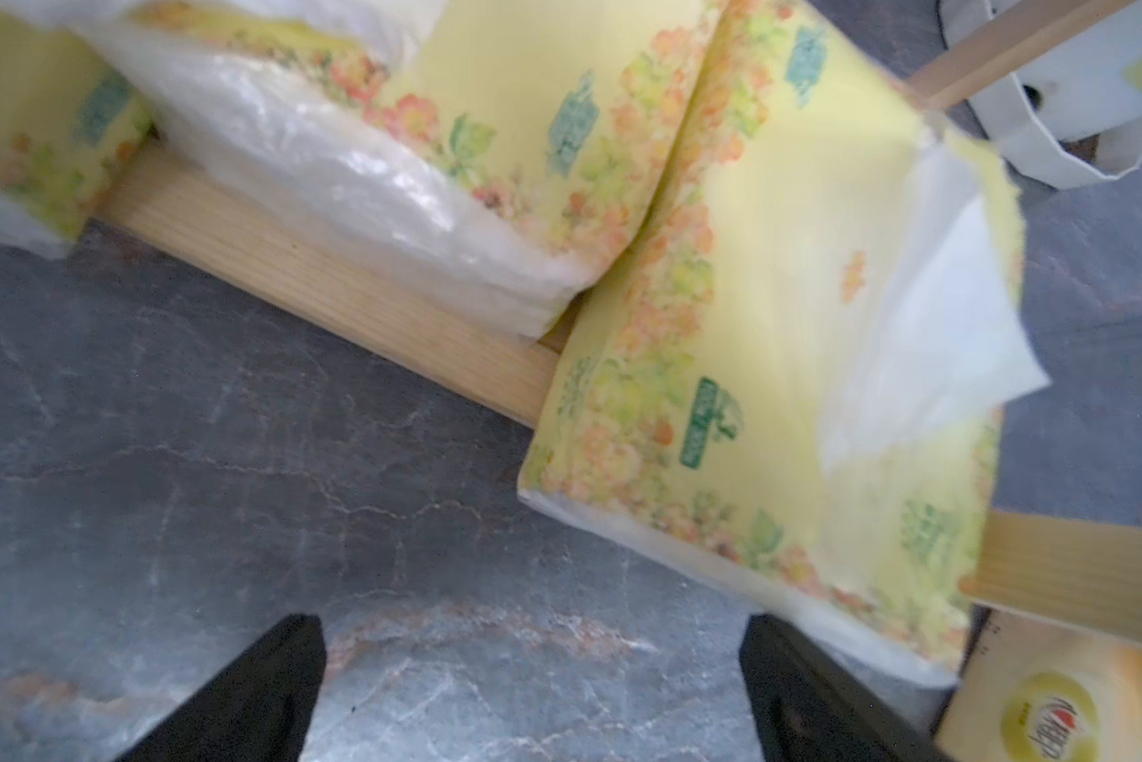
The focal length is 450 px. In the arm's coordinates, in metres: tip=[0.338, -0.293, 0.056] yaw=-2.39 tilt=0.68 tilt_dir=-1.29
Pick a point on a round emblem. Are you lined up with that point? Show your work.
Round emblem: pixel (1048, 727)
Spot straight below the gripper: (476, 583)
Offset right in the image ≈ 0.211 m
Offset up in the image ≈ -0.060 m
Image right, in the arm's axes = (cos(yaw), sin(yaw)) = (cos(-2.39), sin(-2.39)) = (-0.731, -0.683)
Image up, in the arm's axes = (-sin(yaw), cos(yaw)) = (0.683, -0.731)
Move = offset right × image right + offset up × image up = 0.211 × (-0.731, -0.683) + (-0.060) × (0.683, -0.731) = (-0.195, -0.100) m
Target = tip + move = (0.338, -0.293) + (-0.195, -0.100) = (0.143, -0.393) m
Length of the move = √((-0.195)² + (-0.100)²) = 0.219 m
Lined up (within 0.02 m)? 0.219 ≥ 0.02, so no
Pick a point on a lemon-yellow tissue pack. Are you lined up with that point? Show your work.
Lemon-yellow tissue pack: pixel (778, 323)
Spot straight below the gripper: (476, 583)
Offset right in the image ≈ 0.043 m
Offset up in the image ≈ 0.061 m
Image right, in the arm's axes = (cos(yaw), sin(yaw)) = (cos(-2.39), sin(-2.39)) = (-0.731, -0.683)
Image up, in the arm's axes = (-sin(yaw), cos(yaw)) = (0.683, -0.731)
Move = offset right × image right + offset up × image up = 0.043 × (-0.731, -0.683) + 0.061 × (0.683, -0.731) = (0.010, -0.074) m
Target = tip + move = (0.338, -0.293) + (0.010, -0.074) = (0.348, -0.367) m
Length of the move = √(0.010² + (-0.074)²) = 0.075 m
Lined up (within 0.02 m)? 0.075 ≥ 0.02, so no
